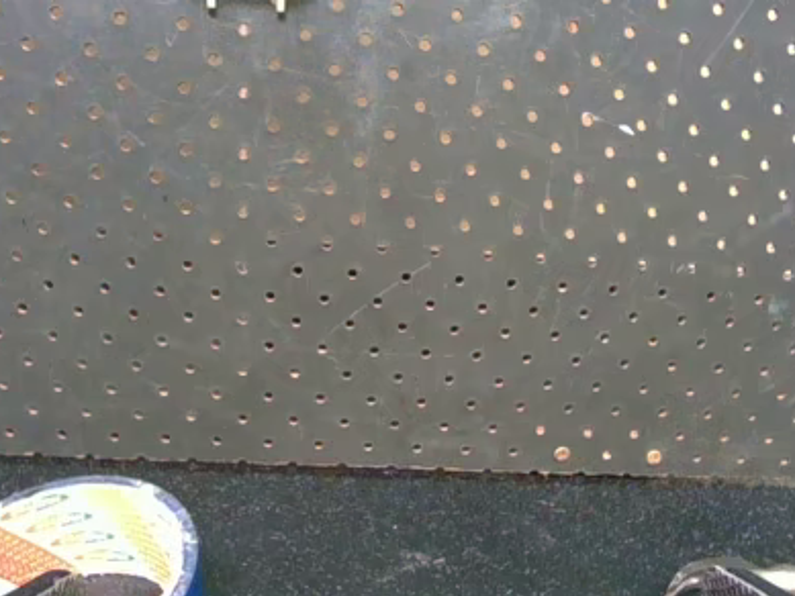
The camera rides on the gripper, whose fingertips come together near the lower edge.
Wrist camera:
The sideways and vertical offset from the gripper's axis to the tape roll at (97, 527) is 12.2 cm left and 10.8 cm down.
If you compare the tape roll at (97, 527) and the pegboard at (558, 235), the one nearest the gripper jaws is the tape roll.
